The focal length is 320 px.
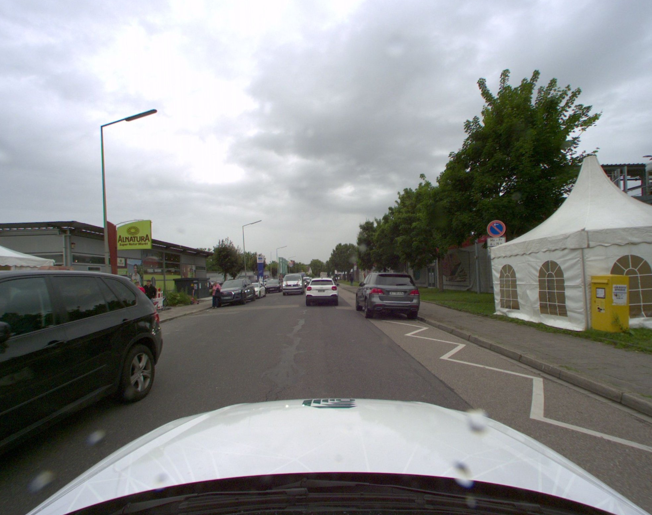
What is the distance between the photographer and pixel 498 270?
1100 cm

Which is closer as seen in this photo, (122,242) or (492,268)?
(492,268)

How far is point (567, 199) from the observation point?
9541 mm

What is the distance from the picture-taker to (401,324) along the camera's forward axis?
410 inches

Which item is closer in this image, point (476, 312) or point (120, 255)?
point (476, 312)

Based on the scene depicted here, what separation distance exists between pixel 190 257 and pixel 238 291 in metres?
18.5

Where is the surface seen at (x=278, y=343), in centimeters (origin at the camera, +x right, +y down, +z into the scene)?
(-111, 199, 742)

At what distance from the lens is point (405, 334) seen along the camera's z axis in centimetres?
858

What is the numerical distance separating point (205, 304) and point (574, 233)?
20.8 m

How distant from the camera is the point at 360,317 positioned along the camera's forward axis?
487 inches

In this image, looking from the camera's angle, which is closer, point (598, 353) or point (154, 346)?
point (154, 346)

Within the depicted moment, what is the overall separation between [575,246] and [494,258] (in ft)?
12.0

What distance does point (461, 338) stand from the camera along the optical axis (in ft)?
27.2

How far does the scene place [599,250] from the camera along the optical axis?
7.45 metres

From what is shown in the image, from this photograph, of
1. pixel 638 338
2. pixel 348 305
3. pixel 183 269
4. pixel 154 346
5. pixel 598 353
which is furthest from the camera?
pixel 183 269

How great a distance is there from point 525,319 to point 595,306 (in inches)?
95.6

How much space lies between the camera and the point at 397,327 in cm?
995

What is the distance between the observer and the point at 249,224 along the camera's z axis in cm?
4058

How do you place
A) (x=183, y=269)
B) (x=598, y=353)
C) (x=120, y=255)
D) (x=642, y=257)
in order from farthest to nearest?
(x=183, y=269) → (x=120, y=255) → (x=642, y=257) → (x=598, y=353)

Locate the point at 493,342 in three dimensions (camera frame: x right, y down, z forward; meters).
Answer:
(3.69, 1.86, 7.03)

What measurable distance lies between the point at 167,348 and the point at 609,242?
944 centimetres

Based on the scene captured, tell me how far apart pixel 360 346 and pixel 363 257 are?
35993mm

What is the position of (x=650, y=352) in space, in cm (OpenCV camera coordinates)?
(577, 167, 567)
